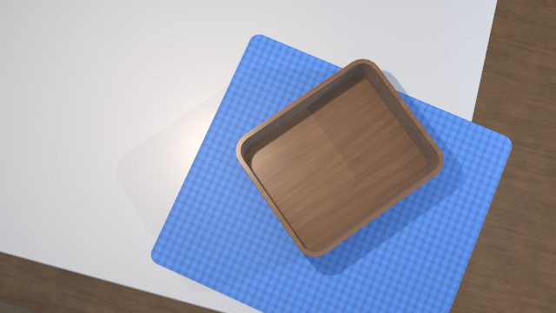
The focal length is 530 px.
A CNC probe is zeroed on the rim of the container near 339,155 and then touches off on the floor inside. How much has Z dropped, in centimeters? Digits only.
6
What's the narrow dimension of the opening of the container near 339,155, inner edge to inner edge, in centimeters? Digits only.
19
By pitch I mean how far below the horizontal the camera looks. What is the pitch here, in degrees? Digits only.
81
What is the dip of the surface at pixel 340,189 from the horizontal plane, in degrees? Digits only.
0
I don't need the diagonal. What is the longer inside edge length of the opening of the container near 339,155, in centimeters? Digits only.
23
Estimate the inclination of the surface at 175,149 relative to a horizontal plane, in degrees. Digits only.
0
